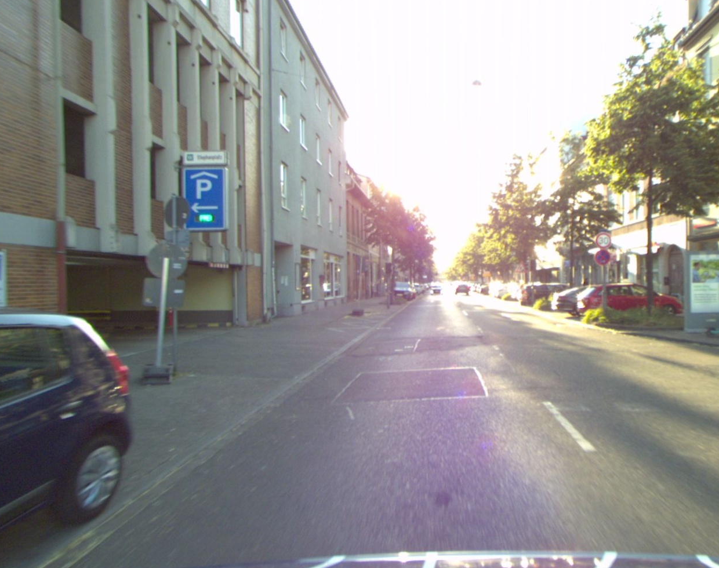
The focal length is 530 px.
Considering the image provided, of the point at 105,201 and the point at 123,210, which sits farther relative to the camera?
the point at 123,210

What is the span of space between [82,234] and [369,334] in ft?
32.1

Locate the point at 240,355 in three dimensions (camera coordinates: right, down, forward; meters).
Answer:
(-2.67, 1.71, 13.09)

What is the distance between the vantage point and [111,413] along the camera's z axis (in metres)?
4.30

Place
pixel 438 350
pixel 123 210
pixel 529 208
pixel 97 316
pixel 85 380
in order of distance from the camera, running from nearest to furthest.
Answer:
pixel 85 380 → pixel 123 210 → pixel 438 350 → pixel 97 316 → pixel 529 208

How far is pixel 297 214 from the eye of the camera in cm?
2486

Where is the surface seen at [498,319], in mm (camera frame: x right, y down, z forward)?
(6270, 1556, 22531)

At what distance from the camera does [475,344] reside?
13.7 m

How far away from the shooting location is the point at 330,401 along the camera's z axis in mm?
8201

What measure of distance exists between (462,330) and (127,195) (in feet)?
35.7

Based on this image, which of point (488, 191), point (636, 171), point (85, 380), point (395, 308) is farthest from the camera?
point (488, 191)

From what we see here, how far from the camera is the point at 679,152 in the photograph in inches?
628

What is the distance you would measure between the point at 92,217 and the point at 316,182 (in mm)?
18110

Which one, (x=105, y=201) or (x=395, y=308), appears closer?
(x=105, y=201)

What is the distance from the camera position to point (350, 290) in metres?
40.2

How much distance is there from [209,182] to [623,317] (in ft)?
43.6

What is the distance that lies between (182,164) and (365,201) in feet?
110

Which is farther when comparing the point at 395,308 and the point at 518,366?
the point at 395,308

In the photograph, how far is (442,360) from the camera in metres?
11.4

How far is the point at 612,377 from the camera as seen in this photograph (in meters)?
8.57

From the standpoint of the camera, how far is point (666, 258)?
26.8 metres

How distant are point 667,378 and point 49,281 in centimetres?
1066

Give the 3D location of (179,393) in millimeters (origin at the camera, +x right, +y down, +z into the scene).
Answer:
(-2757, 1754, 8904)
